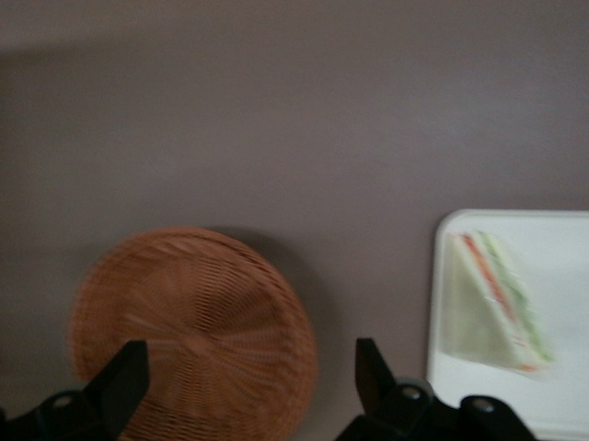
In the actual world, the tray seen at (x=561, y=267) is how far from the surface at (x=24, y=209)? In m, please. No need to be exact. -> 0.65 m
Quick one: depth of the tray seen at (x=561, y=267)? In m, please. No need to be exact. -> 0.39 m
Which object, the surface at (x=24, y=209) or the surface at (x=568, y=149), has more distance to the camera? -> the surface at (x=24, y=209)
So how far away from us is the surface at (x=73, y=357) in this picture? In m, please. No need to be exact. -> 0.42 m
what is distance of the surface at (x=471, y=156) to the camera
In m, please. No need to be exact. -> 0.39 m
camera to the surface at (x=202, y=333) distance pls
In m, please. No need to be exact. -> 0.44 m
How far would I have to move to get from the surface at (x=369, y=304) to the surface at (x=202, y=333) in a straight line? In m, please. No need to be exact. -> 0.21 m
